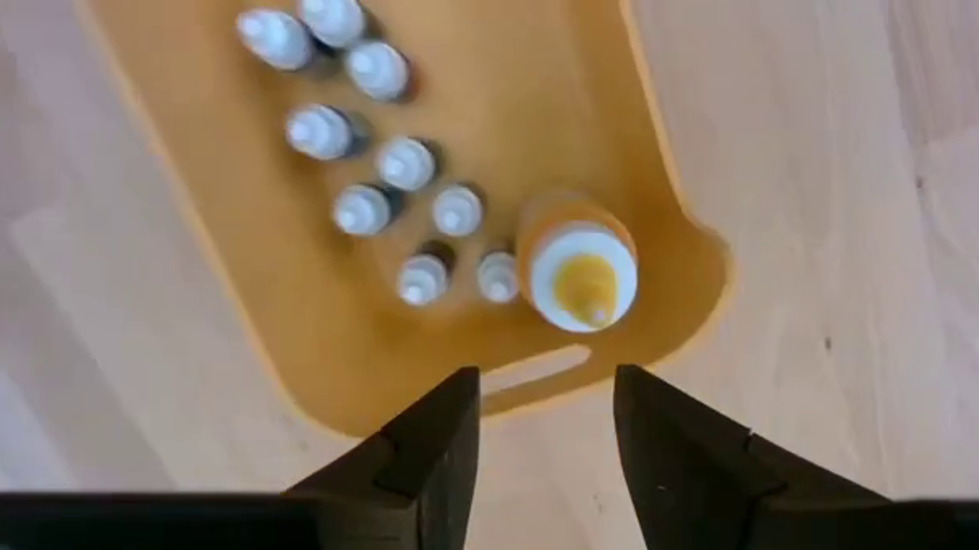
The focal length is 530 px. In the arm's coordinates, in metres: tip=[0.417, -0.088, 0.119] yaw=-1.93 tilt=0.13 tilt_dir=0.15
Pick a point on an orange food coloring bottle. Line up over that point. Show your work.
Orange food coloring bottle: pixel (580, 275)
Going straight down, the gripper lands at: (546, 269)
Offset right in the picture ≈ 0.007 m
Offset up in the picture ≈ 0.018 m
Picture right, in the arm's axes = (cos(yaw), sin(yaw)) = (cos(-1.93), sin(-1.93)) = (-0.352, -0.936)
Picture up, in the arm's axes = (-sin(yaw), cos(yaw)) = (0.936, -0.352)
Move = offset right × picture right + offset up × picture up = 0.007 × (-0.352, -0.936) + 0.018 × (0.936, -0.352) = (0.014, -0.013) m
New position = tip + move = (0.417, -0.088) + (0.014, -0.013) = (0.431, -0.101) m
Length of the move = √(0.014² + (-0.013)²) = 0.019 m
Lined up to begin with (within 0.02 m)? 0.019 < 0.02, so yes
